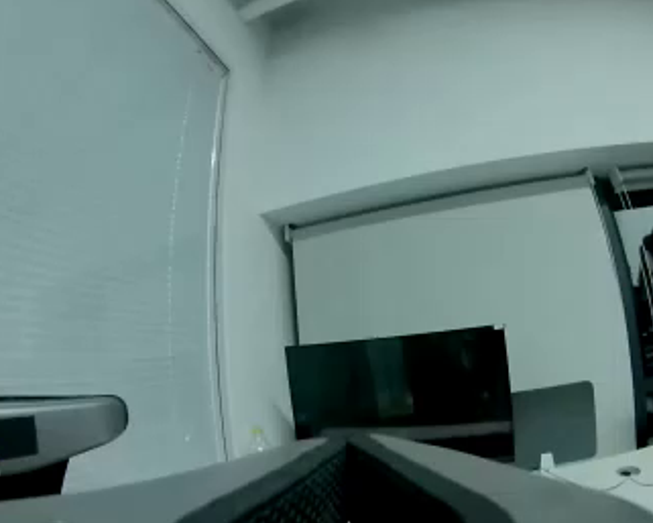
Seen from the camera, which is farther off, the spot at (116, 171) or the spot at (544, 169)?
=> the spot at (544, 169)
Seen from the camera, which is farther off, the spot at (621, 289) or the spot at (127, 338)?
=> the spot at (621, 289)
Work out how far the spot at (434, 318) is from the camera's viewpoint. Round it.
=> 1.10 meters
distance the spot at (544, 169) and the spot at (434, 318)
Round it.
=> 0.72 meters
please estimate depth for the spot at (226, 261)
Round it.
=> 1.07 meters
